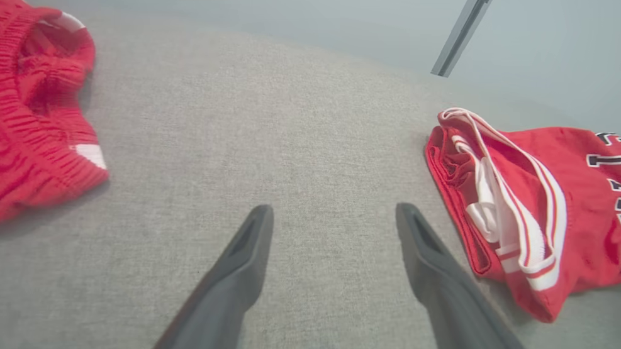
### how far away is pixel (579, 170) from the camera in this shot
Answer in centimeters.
25.0 cm

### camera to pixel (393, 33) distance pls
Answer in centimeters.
73.3 cm

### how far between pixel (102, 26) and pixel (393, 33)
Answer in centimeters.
61.3 cm

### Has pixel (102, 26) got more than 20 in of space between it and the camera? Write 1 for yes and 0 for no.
0

